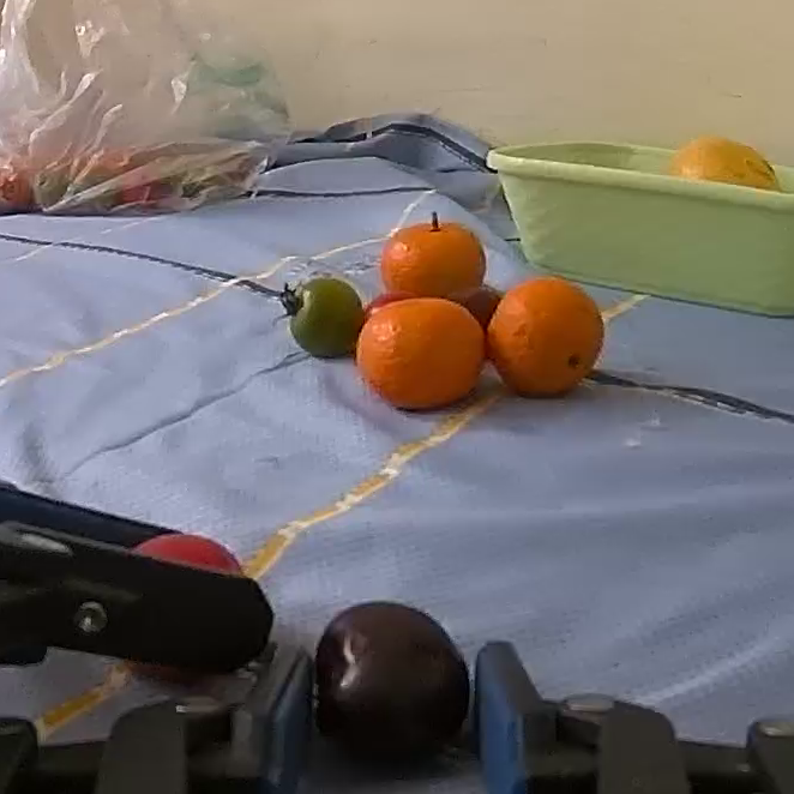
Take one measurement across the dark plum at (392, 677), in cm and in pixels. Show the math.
True span ≈ 2.7 cm
Edge pixels: (392, 602), (392, 767)
Apparent span = 767 − 602 = 165 px
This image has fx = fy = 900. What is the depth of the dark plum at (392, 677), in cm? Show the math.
Depth = focal length × true span ÷ apparent span = 900 × 2.7 ÷ 165 = 14.7 cm
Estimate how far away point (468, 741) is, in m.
0.143
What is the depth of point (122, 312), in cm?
36.4
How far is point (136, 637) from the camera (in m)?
0.129
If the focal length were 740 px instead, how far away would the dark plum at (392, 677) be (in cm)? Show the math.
Depth = focal length × true span ÷ apparent span = 740 × 2.7 ÷ 165 = 12.1 cm
